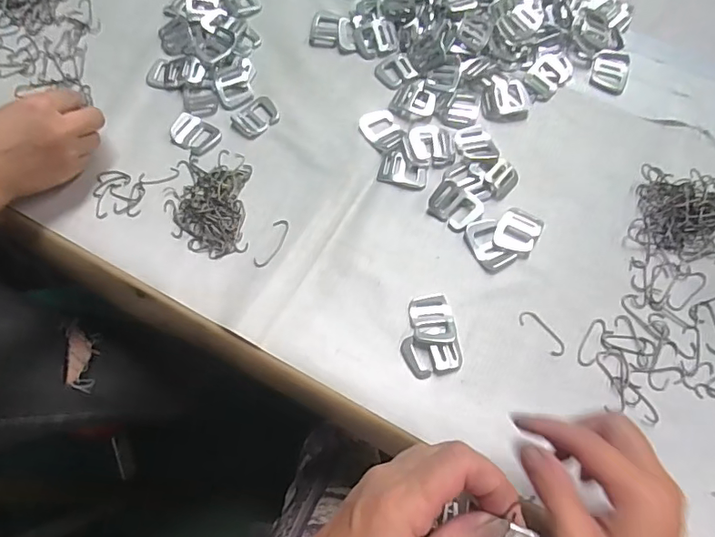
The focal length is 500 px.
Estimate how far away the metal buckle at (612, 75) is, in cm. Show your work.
Opposite edges: (610, 50), (610, 94)
Actual size: about 4.4 cm
Size in pixels = 94 - 50 = 44 px
Distance from the camera = focal length * actual size / size in pixels = 500 * 4.4 / 44 = 50.0 cm
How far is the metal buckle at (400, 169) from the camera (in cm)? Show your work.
Opposite edges: (380, 164), (427, 177)
Actual size: about 4.5 cm
Size in pixels = sqrt((427 - 380)^2 + (177 - 164)^2) = 49 px
Distance from the camera = focal length * actual size / size in pixels = 500 * 4.5 / 49 = 45.9 cm
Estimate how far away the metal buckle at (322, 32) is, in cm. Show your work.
Opposite edges: (324, 11), (324, 48)
Actual size: about 4.0 cm
Size in pixels = 48 - 11 = 37 px
Distance from the camera = focal length * actual size / size in pixels = 500 * 4.0 / 37 = 54.1 cm
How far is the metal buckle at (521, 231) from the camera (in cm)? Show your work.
Opposite edges: (497, 222), (538, 240)
Actual size: about 3.9 cm
Size in pixels = sqrt((538 - 497)^2 + (240 - 222)^2) = 45 px
Distance from the camera = focal length * actual size / size in pixels = 500 * 3.9 / 45 = 43.3 cm
